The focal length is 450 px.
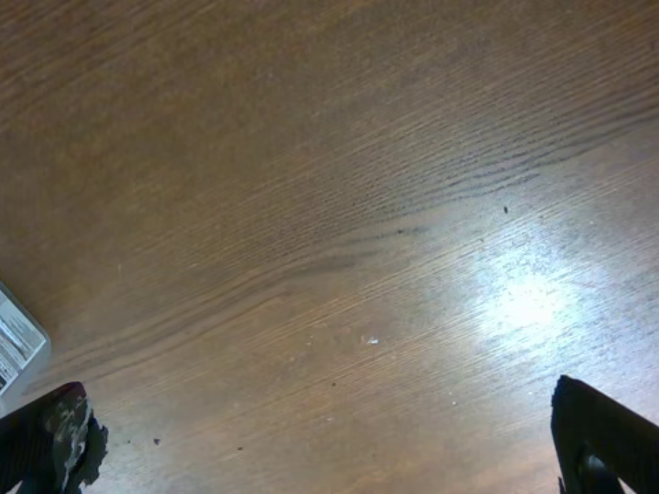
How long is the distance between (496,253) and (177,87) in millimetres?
223

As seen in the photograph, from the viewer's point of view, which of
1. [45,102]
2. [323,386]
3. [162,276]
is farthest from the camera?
[323,386]

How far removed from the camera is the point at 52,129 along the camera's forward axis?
24.2cm

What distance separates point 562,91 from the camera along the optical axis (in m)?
0.267

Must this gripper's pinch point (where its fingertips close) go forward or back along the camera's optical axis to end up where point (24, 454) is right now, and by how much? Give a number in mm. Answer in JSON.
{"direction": "back", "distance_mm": 29}

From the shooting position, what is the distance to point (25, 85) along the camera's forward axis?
9.14 inches

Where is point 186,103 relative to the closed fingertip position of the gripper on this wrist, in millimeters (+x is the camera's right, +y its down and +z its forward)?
(-75, -115, 151)

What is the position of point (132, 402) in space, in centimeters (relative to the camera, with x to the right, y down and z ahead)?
(-14.2, 11.2, 31.2)

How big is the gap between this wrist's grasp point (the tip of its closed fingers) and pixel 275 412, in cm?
25.2

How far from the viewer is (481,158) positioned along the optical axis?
276 millimetres

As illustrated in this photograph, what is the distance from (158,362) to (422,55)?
0.259 meters

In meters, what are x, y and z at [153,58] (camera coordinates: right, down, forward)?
(-0.096, -0.102, 0.235)

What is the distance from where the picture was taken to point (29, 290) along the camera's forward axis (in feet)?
0.896

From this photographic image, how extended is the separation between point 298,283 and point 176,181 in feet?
0.328

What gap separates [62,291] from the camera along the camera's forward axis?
276 millimetres

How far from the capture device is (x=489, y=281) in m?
0.308

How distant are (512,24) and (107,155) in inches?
9.48

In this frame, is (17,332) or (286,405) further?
(286,405)

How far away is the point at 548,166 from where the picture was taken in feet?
0.929

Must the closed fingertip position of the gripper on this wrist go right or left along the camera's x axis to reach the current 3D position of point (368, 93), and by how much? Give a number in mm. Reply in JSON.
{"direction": "right", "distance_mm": 28}

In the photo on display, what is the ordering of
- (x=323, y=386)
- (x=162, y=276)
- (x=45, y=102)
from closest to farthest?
(x=45, y=102) → (x=162, y=276) → (x=323, y=386)

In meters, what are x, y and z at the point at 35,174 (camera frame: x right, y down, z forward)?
(-0.172, -0.042, 0.249)

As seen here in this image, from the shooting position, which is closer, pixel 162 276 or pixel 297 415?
pixel 162 276

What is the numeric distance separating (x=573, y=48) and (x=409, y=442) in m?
0.292

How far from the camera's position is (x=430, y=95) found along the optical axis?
10.22 inches

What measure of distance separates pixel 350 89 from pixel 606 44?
149 millimetres

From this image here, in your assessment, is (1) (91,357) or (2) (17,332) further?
(1) (91,357)
